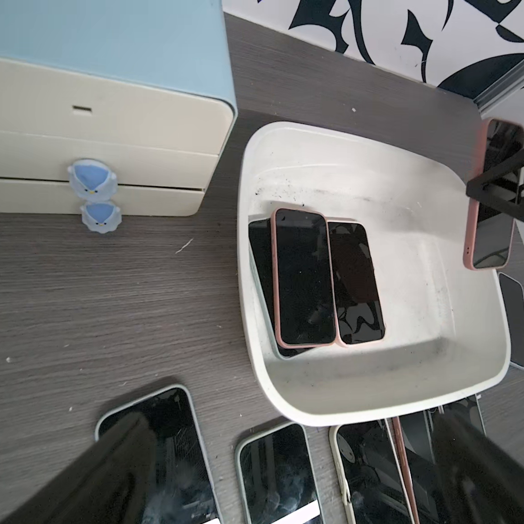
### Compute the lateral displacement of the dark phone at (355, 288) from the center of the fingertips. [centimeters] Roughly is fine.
right 9 centimetres

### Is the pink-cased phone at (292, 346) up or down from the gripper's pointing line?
down

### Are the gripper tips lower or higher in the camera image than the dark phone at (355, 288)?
lower

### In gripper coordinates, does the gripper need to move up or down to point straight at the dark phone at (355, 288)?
down

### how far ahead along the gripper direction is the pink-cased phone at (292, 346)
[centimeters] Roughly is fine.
approx. 18 centimetres

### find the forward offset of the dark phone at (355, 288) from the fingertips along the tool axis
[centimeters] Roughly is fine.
approx. 26 centimetres

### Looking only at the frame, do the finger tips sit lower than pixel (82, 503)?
no

